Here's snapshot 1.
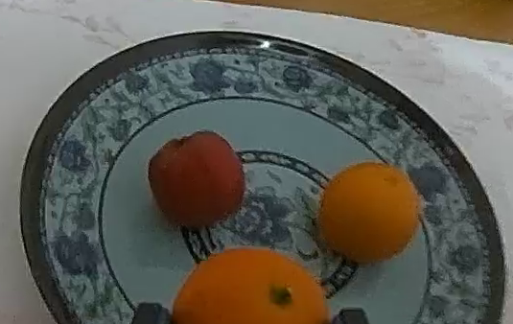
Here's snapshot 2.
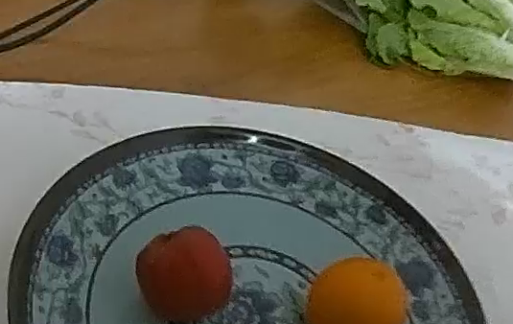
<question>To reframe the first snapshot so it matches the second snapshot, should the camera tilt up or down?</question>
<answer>Up.</answer>
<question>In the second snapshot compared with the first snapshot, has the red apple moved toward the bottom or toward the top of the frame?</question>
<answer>Toward the bottom.</answer>
